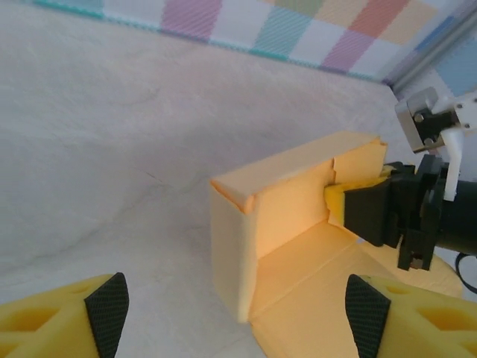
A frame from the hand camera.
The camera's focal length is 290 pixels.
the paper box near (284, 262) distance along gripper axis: 13.2 centimeters
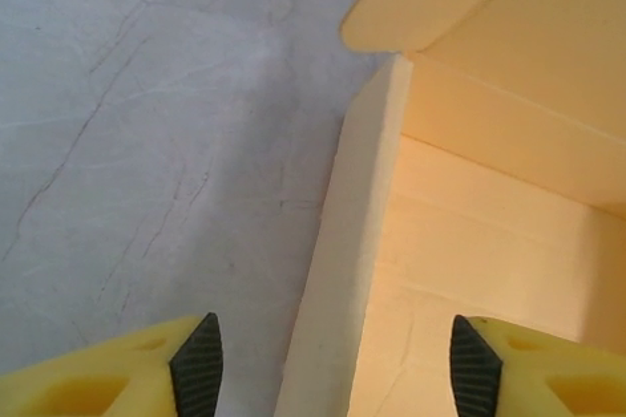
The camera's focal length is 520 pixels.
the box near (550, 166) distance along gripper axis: 8.7 centimeters
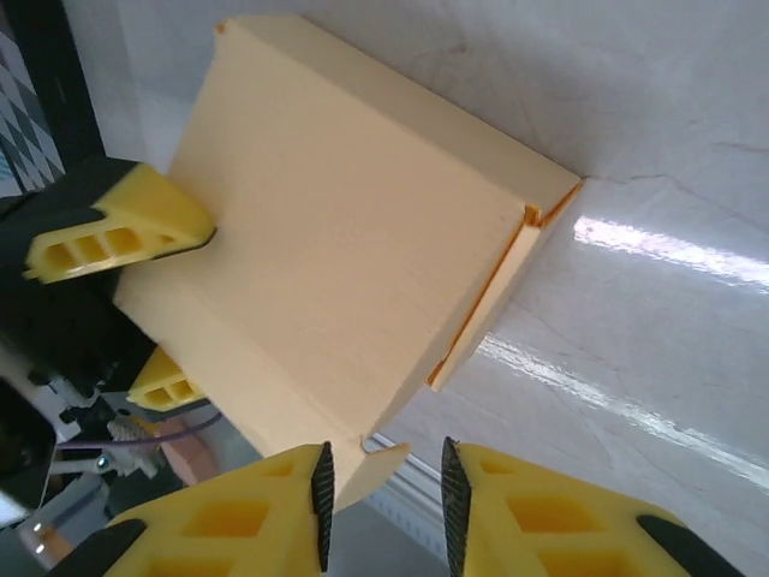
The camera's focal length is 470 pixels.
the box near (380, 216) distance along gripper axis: 8.8 centimeters
